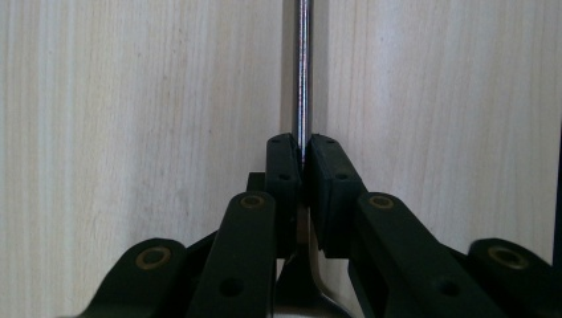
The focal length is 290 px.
Looking at this photo, is point (x=430, y=257) farther from the camera than point (x=210, y=187)?
no
For this image, determine the depth of point (x=452, y=72).
roughly 11.2 centimeters
What is the direct line distance between point (x=418, y=195) and point (x=84, y=167)?
roughly 13.7 centimeters
Guess how far point (x=418, y=195) is from the lens.
roughly 11.3 centimeters
